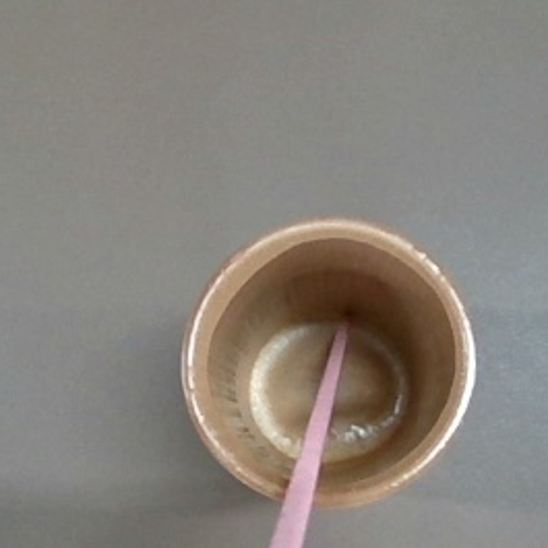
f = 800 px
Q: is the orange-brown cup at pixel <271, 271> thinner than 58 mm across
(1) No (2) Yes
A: 1
